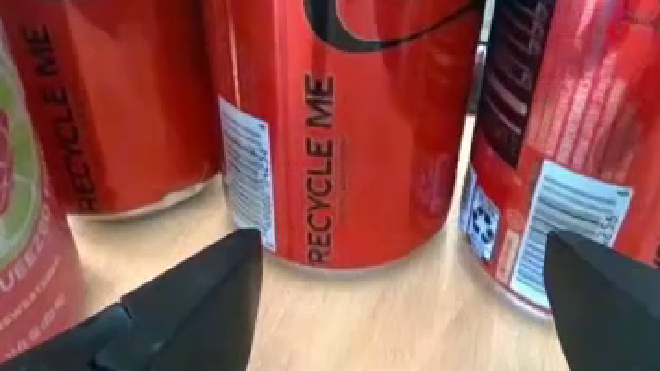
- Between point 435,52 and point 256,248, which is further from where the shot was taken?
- Point 435,52.
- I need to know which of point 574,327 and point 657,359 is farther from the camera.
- Point 574,327.
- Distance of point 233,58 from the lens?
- 5.0 in.
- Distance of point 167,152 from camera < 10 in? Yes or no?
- Yes.
